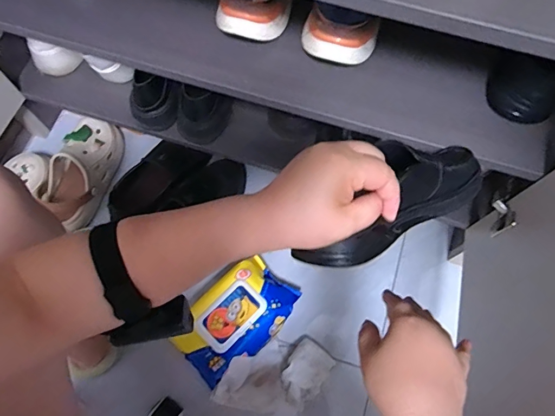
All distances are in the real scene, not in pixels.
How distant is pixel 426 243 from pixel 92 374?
2.133 ft

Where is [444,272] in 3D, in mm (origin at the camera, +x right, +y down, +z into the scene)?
(310, 119, 801)

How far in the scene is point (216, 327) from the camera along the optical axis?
0.705 meters

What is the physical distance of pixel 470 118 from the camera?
529 mm

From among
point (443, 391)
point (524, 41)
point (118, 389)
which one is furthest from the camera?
point (118, 389)

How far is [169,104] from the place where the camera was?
70.6 cm

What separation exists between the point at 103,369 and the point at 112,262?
49.8 centimetres

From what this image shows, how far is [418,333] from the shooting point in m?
0.347

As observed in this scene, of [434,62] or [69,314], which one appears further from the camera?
[434,62]

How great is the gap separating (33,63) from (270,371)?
2.215 feet

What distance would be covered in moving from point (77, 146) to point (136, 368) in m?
0.418

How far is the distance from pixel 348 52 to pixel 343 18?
3.9 centimetres

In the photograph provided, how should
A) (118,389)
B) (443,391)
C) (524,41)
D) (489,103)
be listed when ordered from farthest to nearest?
1. (118,389)
2. (489,103)
3. (524,41)
4. (443,391)

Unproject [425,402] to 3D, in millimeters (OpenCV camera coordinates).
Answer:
(104, 137, 304)

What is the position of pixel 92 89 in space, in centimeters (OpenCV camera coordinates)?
(-33.5, -21.5, 78.3)

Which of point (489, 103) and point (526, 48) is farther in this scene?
point (489, 103)

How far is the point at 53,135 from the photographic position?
89.9 cm

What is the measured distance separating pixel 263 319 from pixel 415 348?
0.404 meters

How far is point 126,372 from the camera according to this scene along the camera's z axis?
0.742 meters

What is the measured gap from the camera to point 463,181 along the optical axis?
0.439 m

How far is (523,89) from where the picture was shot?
48.8 cm

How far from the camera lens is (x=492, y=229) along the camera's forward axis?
595 mm

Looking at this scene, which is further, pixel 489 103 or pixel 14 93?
pixel 14 93
